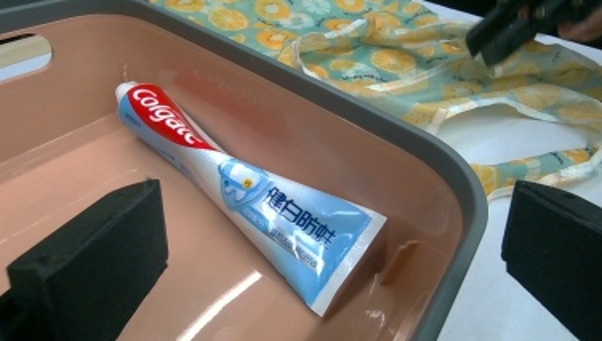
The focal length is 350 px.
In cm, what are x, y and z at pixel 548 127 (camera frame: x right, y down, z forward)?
(23.0, -4.0, 32.0)

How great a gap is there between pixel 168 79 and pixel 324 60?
0.588 feet

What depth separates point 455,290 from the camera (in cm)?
10.3

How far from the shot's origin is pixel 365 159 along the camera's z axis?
172 mm

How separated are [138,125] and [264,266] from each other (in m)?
0.122

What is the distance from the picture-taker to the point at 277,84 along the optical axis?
186 millimetres

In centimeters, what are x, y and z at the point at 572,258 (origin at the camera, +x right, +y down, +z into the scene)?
(5.5, 1.8, 6.9)

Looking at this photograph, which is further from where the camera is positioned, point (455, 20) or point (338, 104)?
point (455, 20)

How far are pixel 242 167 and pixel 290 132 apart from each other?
3.3 centimetres

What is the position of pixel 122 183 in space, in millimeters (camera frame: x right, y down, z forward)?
(-118, 8, 230)

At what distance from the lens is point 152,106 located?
0.728 ft

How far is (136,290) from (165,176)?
0.575ft

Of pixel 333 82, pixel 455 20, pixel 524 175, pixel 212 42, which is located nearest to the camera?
pixel 212 42

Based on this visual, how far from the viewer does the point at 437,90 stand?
34.7 cm

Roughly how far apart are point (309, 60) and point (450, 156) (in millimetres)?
253

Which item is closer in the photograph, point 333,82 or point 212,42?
point 212,42

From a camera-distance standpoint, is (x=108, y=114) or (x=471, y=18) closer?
(x=108, y=114)

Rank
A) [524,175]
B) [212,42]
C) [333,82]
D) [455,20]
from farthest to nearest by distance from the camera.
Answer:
[455,20] → [333,82] → [524,175] → [212,42]

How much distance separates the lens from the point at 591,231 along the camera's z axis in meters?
0.065

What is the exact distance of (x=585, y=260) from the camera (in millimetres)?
67

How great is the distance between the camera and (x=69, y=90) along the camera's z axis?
24.1 centimetres

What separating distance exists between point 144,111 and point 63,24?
7.6cm

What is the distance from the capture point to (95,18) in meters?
0.230
